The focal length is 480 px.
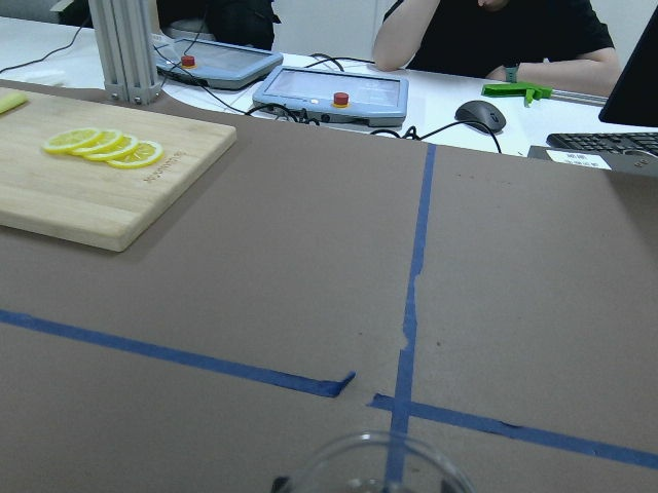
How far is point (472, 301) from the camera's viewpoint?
1.225ft

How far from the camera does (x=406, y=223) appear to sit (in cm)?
45.7

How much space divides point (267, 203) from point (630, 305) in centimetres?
32.7

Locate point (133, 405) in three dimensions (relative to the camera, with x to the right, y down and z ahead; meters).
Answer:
(-0.116, 0.094, 0.279)

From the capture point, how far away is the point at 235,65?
3.448 ft

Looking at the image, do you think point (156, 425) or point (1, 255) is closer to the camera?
point (156, 425)

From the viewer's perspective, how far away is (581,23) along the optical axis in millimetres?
1136

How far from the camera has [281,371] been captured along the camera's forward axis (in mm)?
305

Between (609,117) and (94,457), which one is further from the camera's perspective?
(609,117)

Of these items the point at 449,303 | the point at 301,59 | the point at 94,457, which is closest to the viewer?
the point at 94,457

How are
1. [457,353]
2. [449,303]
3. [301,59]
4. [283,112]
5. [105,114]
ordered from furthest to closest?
[301,59] > [283,112] > [105,114] > [449,303] > [457,353]

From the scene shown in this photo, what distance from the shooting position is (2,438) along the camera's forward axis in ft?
0.842

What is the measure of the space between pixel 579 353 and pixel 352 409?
0.564ft

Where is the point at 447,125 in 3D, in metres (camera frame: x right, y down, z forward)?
(0.228, -0.232, 0.924)

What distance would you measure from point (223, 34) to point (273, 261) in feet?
3.894

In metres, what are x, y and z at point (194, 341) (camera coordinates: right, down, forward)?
(-0.091, 0.065, 0.321)

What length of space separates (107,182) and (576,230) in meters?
0.453

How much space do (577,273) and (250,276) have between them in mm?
279

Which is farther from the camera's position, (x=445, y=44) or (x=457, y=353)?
(x=445, y=44)

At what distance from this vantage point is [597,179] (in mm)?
559

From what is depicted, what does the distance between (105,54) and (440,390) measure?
0.570m

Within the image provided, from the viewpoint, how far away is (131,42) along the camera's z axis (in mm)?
585

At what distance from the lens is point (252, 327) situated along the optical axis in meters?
0.335
